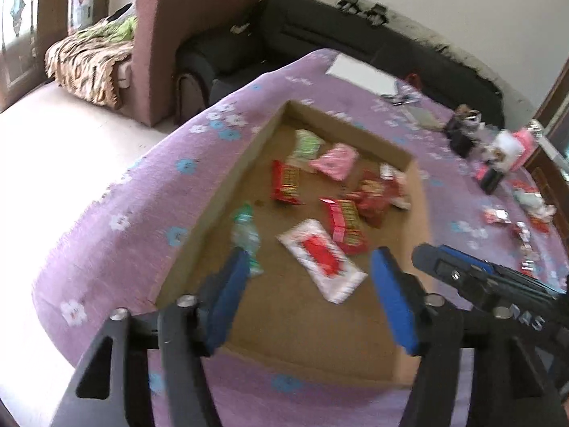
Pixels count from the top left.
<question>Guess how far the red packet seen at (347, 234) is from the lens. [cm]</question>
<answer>22.7</answer>
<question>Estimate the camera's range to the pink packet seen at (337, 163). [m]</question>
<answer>0.285</answer>
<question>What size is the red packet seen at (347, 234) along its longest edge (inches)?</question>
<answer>2.2</answer>
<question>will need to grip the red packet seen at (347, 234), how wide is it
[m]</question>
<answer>0.028</answer>
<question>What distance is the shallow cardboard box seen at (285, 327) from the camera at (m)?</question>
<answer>0.165</answer>
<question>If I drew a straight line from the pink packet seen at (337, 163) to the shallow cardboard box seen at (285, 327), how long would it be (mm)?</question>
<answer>185</answer>
